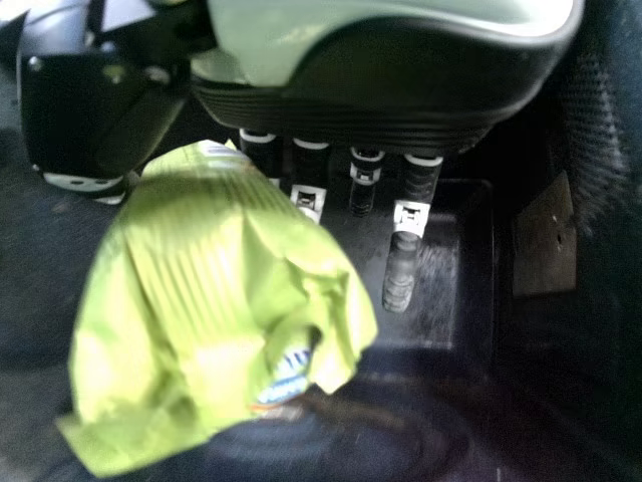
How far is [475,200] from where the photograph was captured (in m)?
0.342

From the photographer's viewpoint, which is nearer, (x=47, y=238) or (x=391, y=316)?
(x=47, y=238)

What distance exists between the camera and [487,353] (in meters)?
0.293

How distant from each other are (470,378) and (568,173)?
0.716 feet

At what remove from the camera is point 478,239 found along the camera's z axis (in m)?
0.332

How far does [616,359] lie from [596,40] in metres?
0.116

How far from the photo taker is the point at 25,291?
0.590ft

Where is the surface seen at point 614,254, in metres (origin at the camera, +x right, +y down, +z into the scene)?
(0.100, 0.013, 0.107)

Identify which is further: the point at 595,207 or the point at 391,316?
the point at 391,316

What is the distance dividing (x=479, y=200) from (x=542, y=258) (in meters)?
0.158

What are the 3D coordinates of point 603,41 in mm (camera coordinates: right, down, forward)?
(97, -64, 100)

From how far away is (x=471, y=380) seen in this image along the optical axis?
289mm

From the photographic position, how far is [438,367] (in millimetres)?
320

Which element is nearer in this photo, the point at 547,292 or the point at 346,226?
the point at 547,292

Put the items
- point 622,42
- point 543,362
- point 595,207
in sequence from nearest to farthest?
point 622,42
point 595,207
point 543,362

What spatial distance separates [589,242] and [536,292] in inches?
3.06

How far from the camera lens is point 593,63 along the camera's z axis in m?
0.111

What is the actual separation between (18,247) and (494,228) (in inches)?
14.60

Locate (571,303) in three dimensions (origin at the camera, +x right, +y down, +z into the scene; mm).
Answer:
(109, 40, 144)

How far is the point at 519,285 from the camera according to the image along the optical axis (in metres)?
0.233

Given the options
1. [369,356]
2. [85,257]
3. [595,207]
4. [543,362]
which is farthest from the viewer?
[369,356]

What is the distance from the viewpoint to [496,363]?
0.275 meters

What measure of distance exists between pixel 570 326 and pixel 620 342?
0.047m
